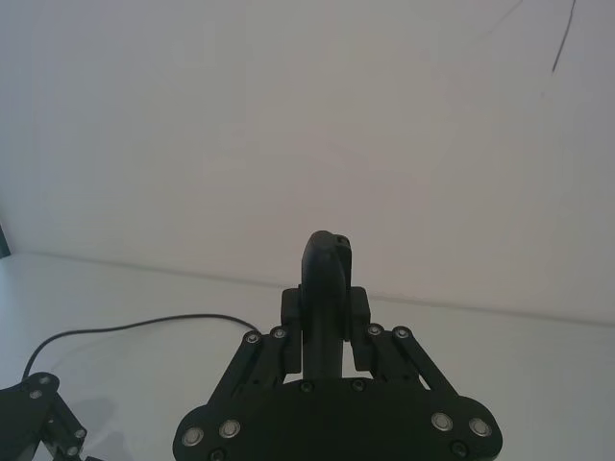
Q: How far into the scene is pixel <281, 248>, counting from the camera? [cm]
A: 60.0 centimeters
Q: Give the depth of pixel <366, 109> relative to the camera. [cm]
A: 48.4 centimeters
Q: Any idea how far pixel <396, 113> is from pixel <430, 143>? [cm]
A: 5.8 centimeters
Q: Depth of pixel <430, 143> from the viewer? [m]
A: 0.476 meters
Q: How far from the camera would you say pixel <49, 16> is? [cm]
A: 57.0 centimeters
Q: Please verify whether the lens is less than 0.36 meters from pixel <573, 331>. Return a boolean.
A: false
